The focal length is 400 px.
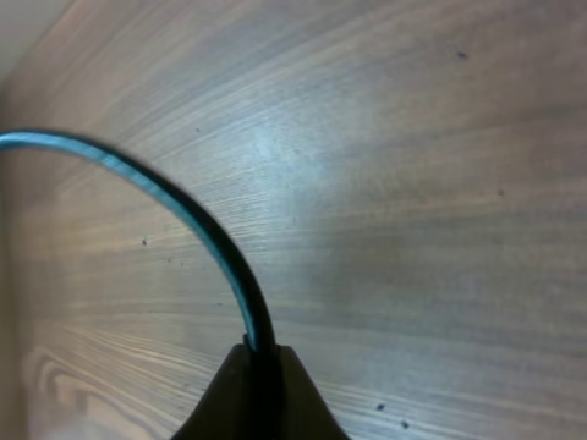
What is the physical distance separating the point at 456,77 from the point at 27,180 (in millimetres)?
783

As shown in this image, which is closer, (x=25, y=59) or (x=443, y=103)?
(x=443, y=103)

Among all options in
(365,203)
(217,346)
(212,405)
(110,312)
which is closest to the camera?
(212,405)

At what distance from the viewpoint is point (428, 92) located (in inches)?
10.52

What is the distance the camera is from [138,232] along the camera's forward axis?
494 mm

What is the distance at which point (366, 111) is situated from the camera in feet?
0.969

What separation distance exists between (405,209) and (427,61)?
0.099m

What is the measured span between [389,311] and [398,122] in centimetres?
13.4

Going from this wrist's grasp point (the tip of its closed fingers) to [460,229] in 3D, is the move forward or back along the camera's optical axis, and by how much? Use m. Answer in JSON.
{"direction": "forward", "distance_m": 0.167}

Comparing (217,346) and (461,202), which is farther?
(217,346)

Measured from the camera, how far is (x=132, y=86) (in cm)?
48.4

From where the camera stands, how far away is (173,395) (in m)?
0.470

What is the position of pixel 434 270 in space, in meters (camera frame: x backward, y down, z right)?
(-0.273, 0.034, 0.094)

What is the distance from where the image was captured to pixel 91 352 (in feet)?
1.986

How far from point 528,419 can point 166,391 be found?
0.389 m

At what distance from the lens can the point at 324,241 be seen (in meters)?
0.324

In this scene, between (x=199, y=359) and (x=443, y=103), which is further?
(x=199, y=359)

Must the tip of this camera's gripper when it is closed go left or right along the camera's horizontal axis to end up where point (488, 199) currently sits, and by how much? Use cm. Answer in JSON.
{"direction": "right", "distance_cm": 12.6}

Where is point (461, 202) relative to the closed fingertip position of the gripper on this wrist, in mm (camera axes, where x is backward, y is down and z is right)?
(-165, -46, 113)

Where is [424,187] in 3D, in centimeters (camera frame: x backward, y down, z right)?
(-27.3, -2.2, 8.8)

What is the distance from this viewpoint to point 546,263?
9.23 inches

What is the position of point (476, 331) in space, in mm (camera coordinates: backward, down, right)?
(-259, 71, 115)

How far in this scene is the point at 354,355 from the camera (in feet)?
1.031

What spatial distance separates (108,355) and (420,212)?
0.507 m

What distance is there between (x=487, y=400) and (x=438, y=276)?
3.20 inches

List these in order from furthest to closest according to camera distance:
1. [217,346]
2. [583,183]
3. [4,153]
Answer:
[4,153] > [217,346] > [583,183]

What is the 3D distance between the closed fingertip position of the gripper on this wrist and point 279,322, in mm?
270
